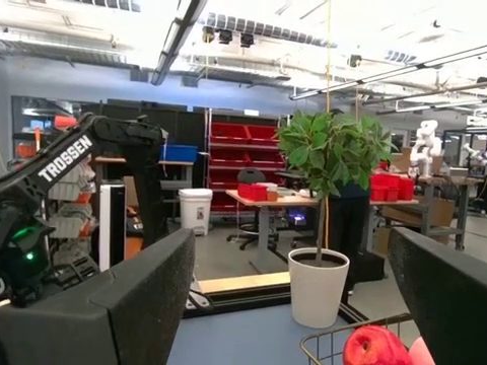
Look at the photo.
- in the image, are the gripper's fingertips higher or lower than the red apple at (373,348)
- Higher
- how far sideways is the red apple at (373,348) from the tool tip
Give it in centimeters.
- Right by 12.7 cm
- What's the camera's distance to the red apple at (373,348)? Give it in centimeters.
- About 39.1 cm
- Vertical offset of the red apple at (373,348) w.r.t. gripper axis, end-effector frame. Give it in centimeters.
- Down by 26.6 cm
